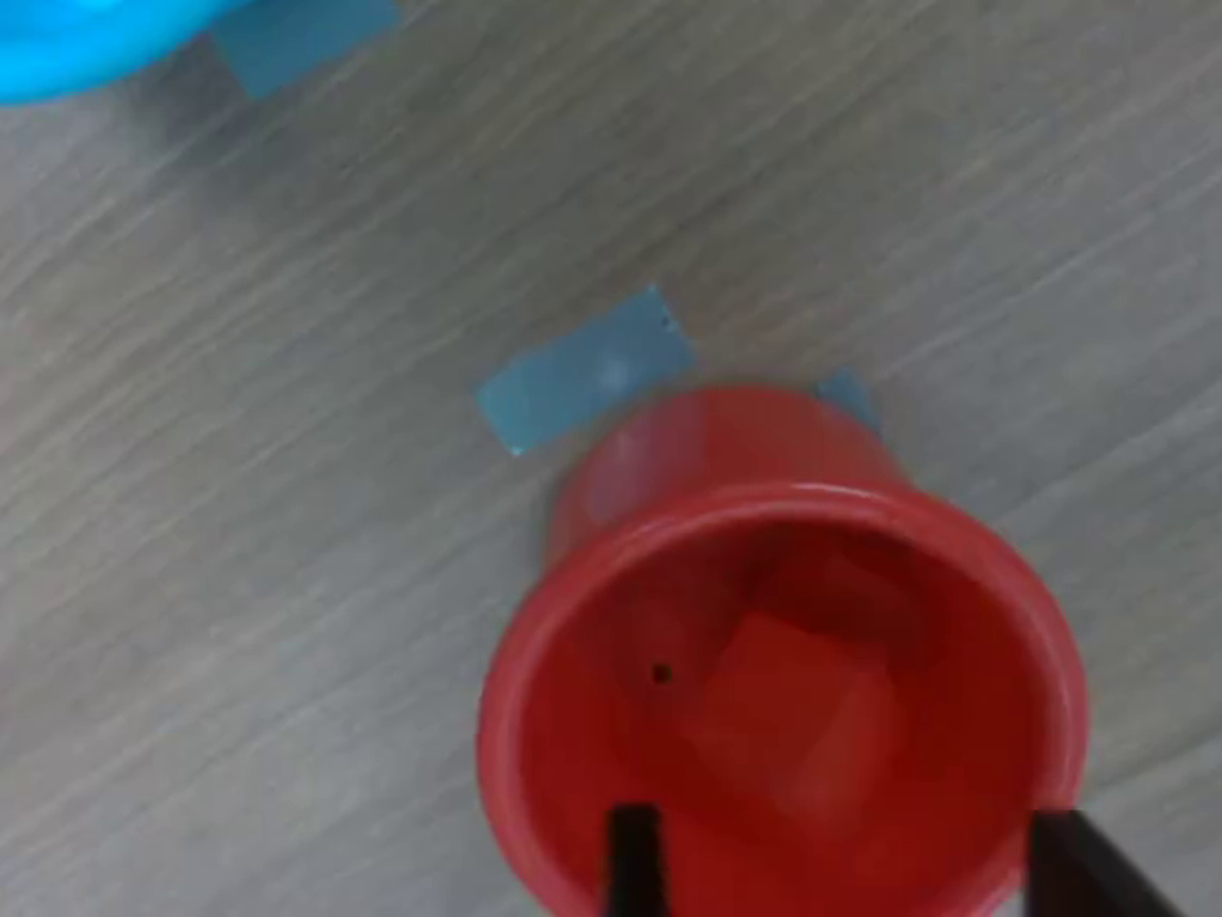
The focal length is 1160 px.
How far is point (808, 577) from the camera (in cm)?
24.6
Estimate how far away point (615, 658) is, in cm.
25.1
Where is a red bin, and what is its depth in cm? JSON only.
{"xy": [770, 644], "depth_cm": 25.2}
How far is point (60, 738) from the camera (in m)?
0.266
